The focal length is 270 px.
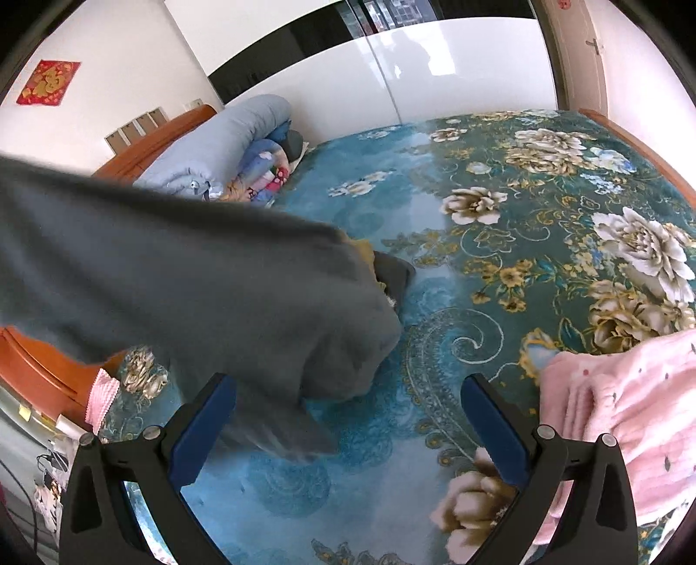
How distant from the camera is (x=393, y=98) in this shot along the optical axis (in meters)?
1.201

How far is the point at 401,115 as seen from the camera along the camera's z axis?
128.0cm

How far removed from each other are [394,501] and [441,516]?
6.1cm

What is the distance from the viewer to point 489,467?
227 mm

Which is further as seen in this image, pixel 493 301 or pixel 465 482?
pixel 493 301

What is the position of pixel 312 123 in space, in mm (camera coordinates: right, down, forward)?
(-218, -1109, 1411)

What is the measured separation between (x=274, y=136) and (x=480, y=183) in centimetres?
93.4

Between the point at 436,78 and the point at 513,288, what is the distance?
137.6 cm

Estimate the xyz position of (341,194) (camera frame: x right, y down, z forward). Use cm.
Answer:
(-1.9, -32.9, 79.1)

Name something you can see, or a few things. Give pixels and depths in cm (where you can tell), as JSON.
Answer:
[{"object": "grey sweater", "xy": [196, 283]}, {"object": "teal floral bedspread", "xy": [500, 244], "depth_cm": 42.4}, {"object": "pink garment", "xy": [622, 413]}, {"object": "yellow garment", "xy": [366, 252]}]

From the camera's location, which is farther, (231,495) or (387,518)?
(231,495)

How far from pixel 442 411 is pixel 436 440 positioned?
3.8cm

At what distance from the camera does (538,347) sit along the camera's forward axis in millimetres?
288

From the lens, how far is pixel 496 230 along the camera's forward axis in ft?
1.471

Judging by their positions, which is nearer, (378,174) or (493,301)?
(493,301)

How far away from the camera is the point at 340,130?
4.708ft

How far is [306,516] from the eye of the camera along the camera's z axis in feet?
0.859

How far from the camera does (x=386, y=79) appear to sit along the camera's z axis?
110.9 cm
